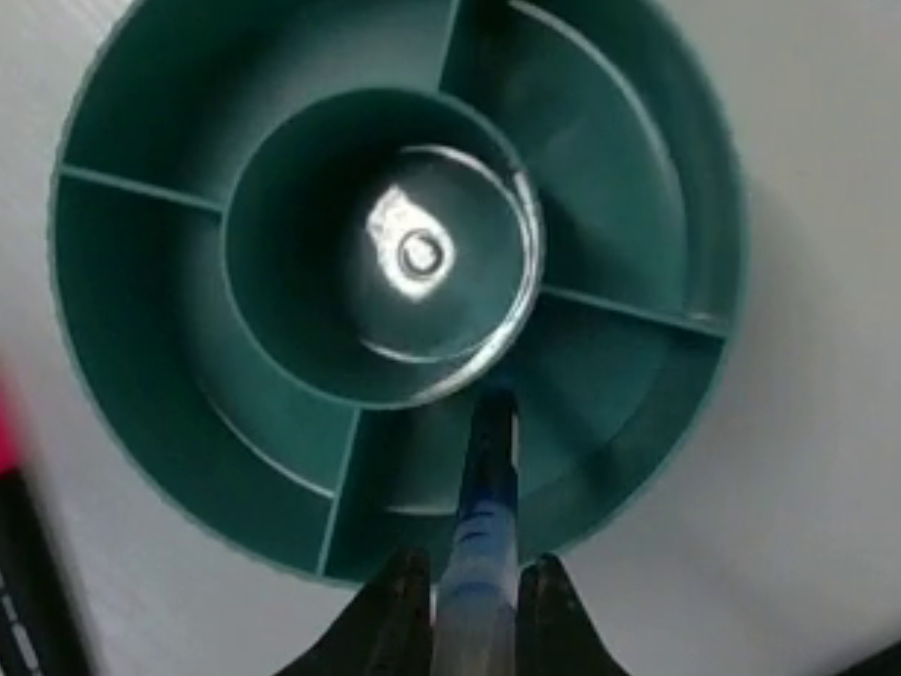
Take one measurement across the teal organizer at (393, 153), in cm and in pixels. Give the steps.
Actual size ≈ 14.9 cm
Edges: (53, 276), (740, 182)
Size in pixels = √((740 − 53)² + (276 − 182)²) = 693 px
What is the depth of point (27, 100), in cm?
33.0
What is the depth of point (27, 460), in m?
0.344
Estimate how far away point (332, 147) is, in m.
0.252
